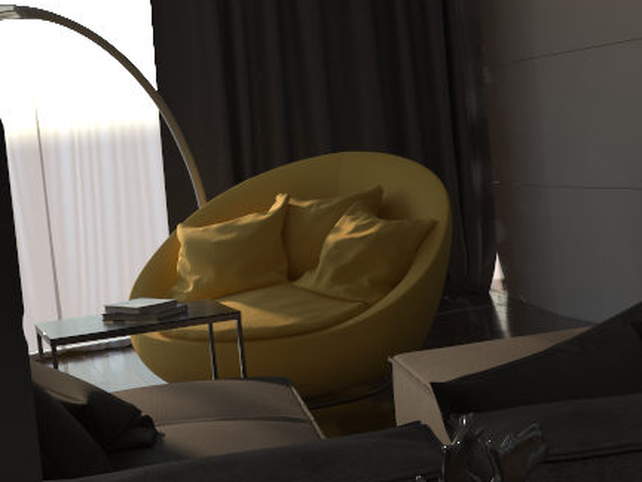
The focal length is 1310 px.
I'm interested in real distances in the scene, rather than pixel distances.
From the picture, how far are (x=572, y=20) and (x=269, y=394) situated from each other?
11.5 ft

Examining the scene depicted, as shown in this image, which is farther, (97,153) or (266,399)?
(97,153)

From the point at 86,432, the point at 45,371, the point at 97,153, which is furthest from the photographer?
the point at 97,153

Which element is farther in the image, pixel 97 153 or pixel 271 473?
pixel 97 153

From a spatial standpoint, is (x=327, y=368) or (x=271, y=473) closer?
(x=271, y=473)

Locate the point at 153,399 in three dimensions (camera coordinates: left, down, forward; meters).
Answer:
(0.44, 0.42, 3.58)

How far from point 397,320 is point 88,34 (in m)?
2.05

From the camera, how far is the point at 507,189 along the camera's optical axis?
7723mm

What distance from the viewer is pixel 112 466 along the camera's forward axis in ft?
9.42

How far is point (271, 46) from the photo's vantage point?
7.38 meters

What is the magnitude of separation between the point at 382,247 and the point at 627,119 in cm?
151

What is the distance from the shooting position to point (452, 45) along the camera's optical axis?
25.6 feet

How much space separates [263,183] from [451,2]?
2.18 metres

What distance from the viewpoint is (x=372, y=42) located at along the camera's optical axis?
24.9ft

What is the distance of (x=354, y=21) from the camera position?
7563 millimetres

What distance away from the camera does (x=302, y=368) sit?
5148 millimetres

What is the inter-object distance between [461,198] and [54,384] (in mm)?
5242

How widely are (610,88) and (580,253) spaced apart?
37.2 inches

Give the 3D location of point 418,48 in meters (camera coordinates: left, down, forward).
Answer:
(-0.59, -1.16, 7.83)

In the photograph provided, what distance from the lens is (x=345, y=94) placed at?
25.2 feet

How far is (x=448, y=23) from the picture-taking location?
7.81 meters

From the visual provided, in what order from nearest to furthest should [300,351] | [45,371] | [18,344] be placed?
[18,344] → [45,371] → [300,351]

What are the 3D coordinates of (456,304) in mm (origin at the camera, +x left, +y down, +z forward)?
(-819, 378, 7831)
